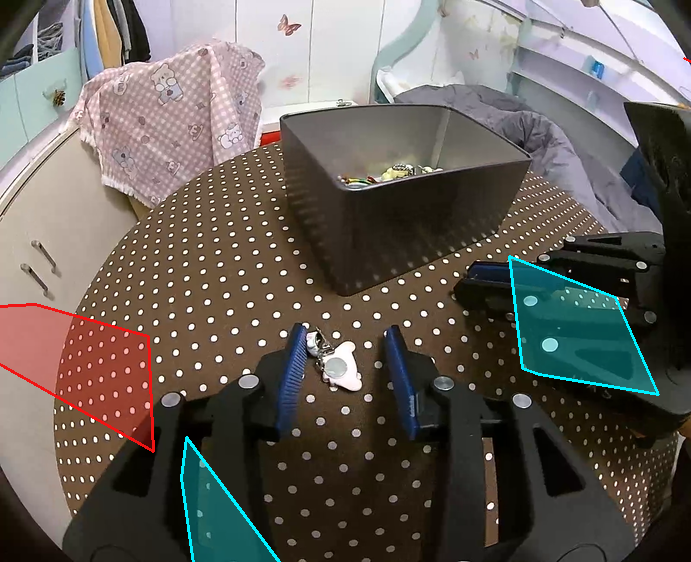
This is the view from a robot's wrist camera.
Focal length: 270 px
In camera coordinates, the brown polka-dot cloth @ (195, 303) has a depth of 0.133 m.
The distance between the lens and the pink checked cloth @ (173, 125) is 0.587 m.
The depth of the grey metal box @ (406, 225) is 0.120 m.
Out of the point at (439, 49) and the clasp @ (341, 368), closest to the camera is the clasp @ (341, 368).
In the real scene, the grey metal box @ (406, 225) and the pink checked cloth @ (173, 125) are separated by 0.822 m, point to point.
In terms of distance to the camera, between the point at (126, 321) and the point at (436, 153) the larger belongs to the point at (436, 153).
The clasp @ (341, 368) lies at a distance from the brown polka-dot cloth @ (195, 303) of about 0.089 m.
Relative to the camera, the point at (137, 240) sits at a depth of 0.161 m.
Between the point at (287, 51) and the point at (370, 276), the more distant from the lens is the point at (287, 51).
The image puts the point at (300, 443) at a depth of 0.094 m.
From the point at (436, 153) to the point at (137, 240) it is 0.264 m.
